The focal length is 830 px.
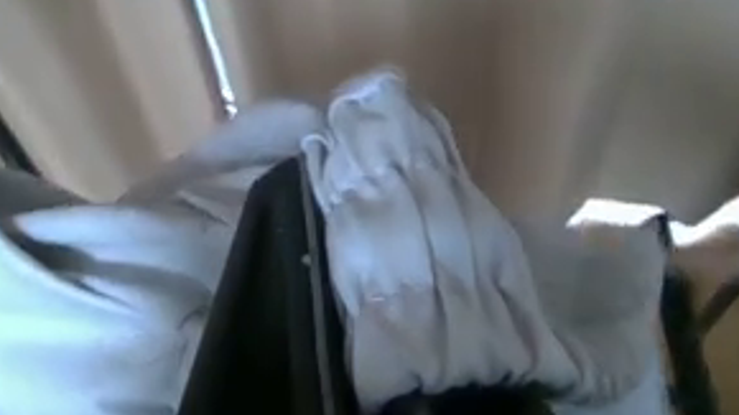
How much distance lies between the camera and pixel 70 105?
3.321 ft

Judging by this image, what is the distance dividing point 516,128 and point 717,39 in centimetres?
24.8

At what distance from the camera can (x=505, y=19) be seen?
89.2cm

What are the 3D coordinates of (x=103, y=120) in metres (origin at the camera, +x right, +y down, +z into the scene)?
(-0.350, -0.114, 1.063)

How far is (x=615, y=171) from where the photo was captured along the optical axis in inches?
46.60

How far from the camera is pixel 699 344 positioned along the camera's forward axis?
1.23 m

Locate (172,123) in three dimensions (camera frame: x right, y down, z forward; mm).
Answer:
(-263, -112, 1085)

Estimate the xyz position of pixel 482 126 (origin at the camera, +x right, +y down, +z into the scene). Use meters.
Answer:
(0.136, -0.102, 1.074)

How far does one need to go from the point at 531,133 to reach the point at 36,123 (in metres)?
0.62

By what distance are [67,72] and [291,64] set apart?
27.0 centimetres

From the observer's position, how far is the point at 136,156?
1158mm

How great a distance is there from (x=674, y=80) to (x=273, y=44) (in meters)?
0.45

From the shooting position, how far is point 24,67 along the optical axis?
92.6 cm

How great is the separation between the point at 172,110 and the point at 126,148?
12.4 cm

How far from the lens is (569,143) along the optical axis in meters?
1.11

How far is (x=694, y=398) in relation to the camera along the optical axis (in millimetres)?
1197

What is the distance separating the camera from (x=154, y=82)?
101.6 cm
